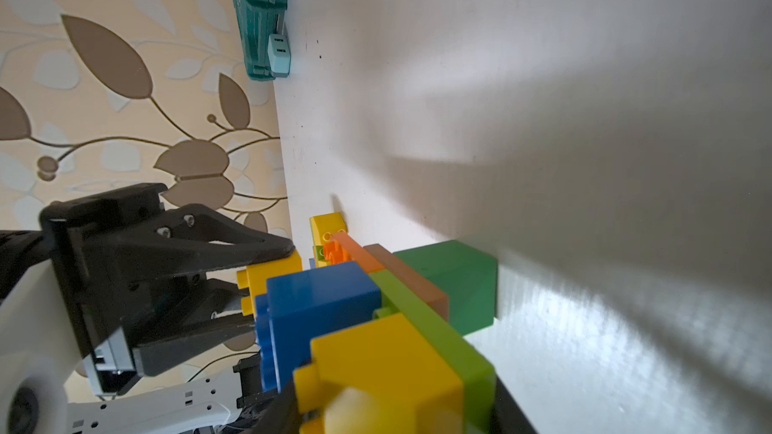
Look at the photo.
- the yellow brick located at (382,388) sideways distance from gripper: Left by 0.001 m
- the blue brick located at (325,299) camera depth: 0.099 m
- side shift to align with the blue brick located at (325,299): Left by 0.021 m
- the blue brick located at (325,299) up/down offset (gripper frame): Up by 0.019 m
